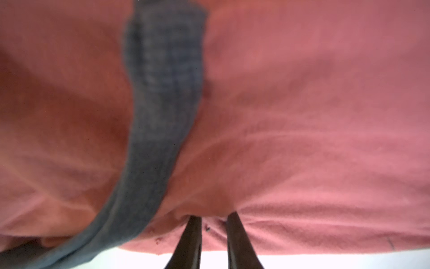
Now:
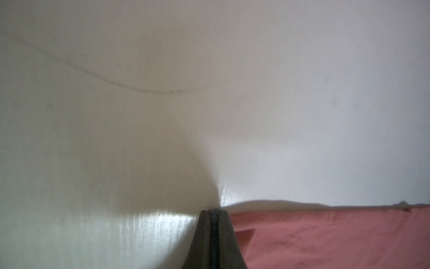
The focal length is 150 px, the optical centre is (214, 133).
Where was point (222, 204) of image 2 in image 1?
moved
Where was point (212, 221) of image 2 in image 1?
on the gripper
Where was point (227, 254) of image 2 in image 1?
on the gripper
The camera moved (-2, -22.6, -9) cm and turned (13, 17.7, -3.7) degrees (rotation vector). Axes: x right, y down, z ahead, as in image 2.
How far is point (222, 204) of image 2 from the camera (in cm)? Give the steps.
Same point in image 1: it moved, so can't triangulate
Depth ≈ 10.1 cm
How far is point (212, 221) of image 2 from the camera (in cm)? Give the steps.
Same point in image 1: it moves with the camera, so can't triangulate
Depth ≈ 9.0 cm
